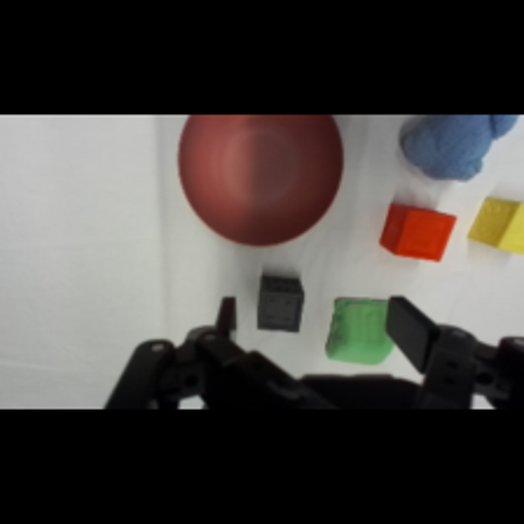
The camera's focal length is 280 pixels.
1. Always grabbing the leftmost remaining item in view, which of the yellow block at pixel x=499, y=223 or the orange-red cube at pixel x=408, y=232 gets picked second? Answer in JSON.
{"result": "the yellow block"}
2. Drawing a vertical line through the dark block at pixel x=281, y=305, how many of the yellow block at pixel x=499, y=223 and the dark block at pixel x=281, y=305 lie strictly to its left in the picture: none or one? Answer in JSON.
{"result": "none"}
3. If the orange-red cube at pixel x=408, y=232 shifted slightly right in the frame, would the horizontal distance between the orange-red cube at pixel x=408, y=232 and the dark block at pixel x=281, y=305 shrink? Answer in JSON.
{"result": "no"}
